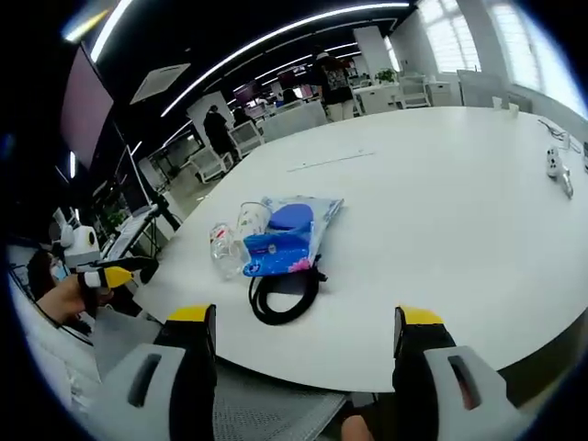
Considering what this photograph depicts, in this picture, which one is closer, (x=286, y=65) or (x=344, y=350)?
(x=344, y=350)

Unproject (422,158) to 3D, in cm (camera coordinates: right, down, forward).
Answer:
(31.4, -17.2, 41.9)

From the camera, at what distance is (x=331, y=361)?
179 millimetres

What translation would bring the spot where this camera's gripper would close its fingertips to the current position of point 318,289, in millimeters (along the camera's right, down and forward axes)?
(10, 37, 133)

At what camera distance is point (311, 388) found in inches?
6.47

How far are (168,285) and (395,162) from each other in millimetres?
688

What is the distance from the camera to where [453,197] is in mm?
283

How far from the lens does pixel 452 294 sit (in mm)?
175

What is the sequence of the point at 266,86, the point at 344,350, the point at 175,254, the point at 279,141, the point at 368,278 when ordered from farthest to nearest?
the point at 266,86 > the point at 279,141 > the point at 175,254 > the point at 368,278 > the point at 344,350

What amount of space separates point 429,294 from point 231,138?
11.038ft

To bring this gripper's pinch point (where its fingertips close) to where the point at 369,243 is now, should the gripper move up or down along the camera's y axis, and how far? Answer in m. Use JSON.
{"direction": "up", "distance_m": 0.025}

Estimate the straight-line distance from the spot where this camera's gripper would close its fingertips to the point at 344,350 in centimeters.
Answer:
11.3

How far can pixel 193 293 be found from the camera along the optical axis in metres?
0.354

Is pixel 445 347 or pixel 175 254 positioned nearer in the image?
pixel 445 347

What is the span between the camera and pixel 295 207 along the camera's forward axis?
0.430 m

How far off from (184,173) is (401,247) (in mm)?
5545

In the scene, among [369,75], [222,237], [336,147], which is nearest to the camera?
[222,237]

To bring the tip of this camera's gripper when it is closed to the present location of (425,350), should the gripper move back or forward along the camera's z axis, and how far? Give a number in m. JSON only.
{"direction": "back", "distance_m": 0.067}

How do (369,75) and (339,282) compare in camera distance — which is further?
(369,75)

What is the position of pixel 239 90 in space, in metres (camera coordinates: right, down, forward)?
(-1.234, -2.594, 2.962)

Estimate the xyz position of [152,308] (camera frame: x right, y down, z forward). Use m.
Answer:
(-0.401, 0.225, 0.362)

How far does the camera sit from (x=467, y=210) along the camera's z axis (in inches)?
9.79

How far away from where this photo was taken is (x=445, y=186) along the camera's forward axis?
315 mm

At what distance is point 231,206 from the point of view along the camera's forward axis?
2.026 feet

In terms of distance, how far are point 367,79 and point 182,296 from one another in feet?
18.849

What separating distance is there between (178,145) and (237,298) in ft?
19.443

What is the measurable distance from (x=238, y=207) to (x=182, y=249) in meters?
0.233
